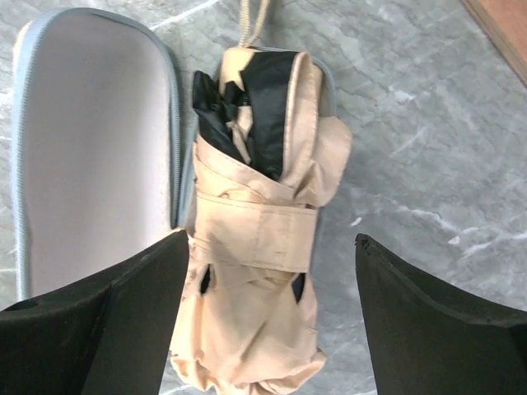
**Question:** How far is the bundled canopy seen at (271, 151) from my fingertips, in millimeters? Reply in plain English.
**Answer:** The bundled canopy seen at (271, 151) is 39 millimetres away.

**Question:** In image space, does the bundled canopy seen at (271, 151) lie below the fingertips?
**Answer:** No.

